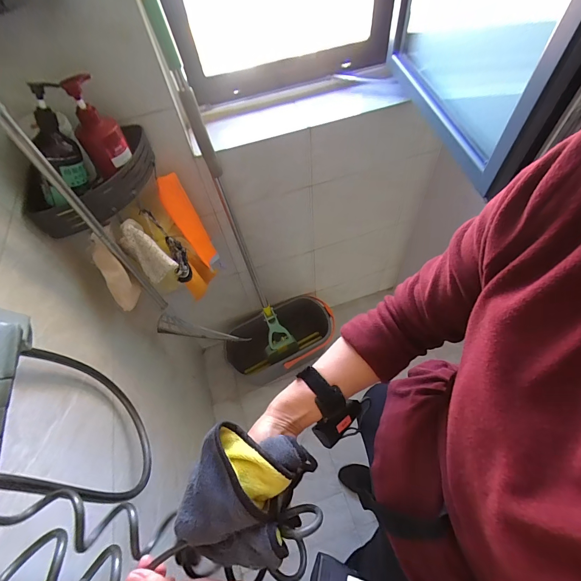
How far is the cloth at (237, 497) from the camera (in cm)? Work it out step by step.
Edges: (273, 436), (230, 567)
Real size ≈ 13.8 cm
Size in pixels = √((273 - 230)² + (567 - 436)²) = 138 px
Focal length ≈ 320 px
Depth = focal length · real size / size in pixels = 320 · 13.8 / 138 = 32.0 cm
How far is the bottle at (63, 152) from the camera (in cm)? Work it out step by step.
Edges: (37, 82), (64, 206)
Real size ≈ 21.9 cm
Size in pixels = √((64 - 37)² + (206 - 82)²) = 127 px
Depth = focal length · real size / size in pixels = 320 · 21.9 / 127 = 55.2 cm
